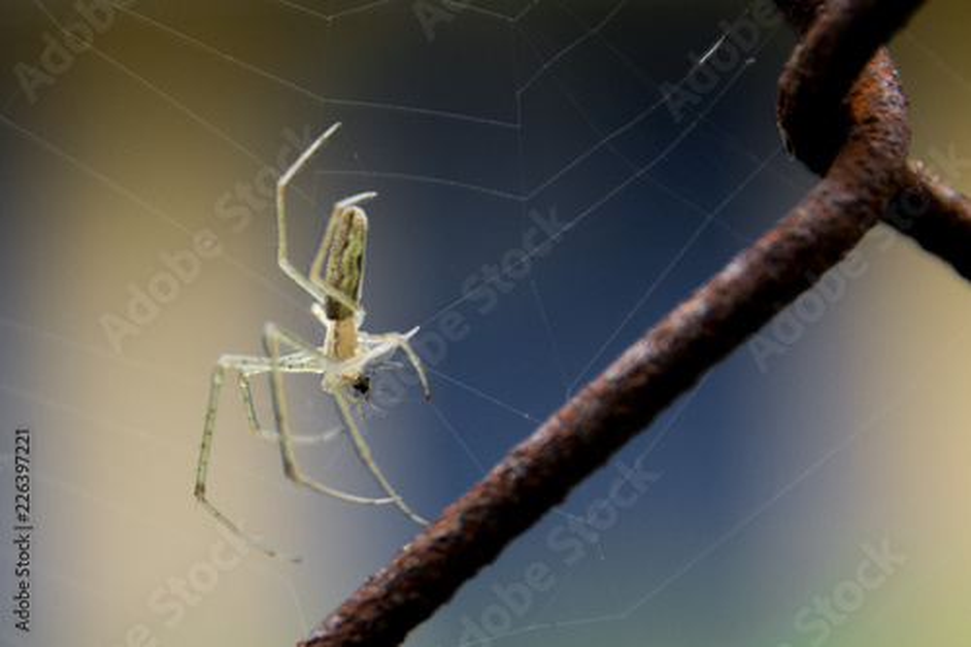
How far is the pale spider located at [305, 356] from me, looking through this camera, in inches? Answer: 2.3 in
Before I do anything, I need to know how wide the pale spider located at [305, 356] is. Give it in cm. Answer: 0.8 cm
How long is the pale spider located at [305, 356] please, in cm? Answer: 1.8 cm
